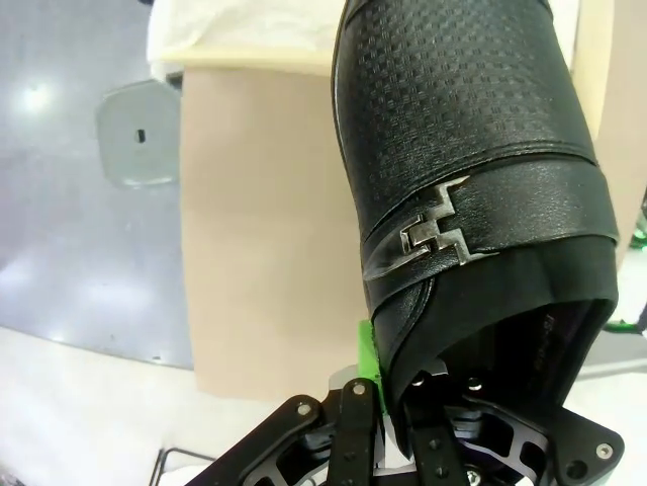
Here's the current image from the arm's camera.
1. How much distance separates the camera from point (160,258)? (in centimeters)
around 138 cm
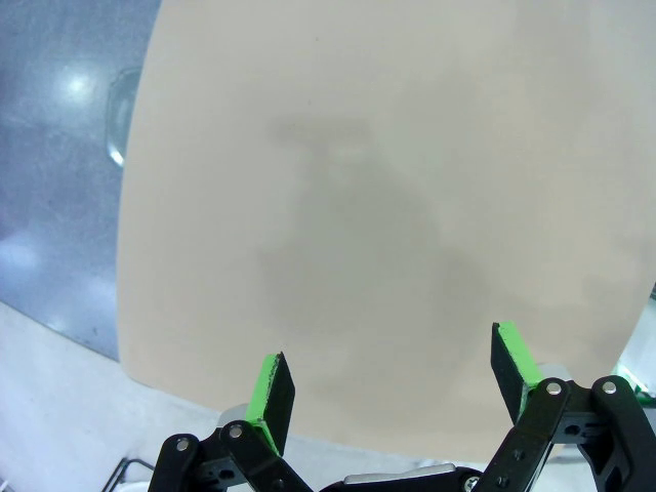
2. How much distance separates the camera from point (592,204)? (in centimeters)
around 30 cm
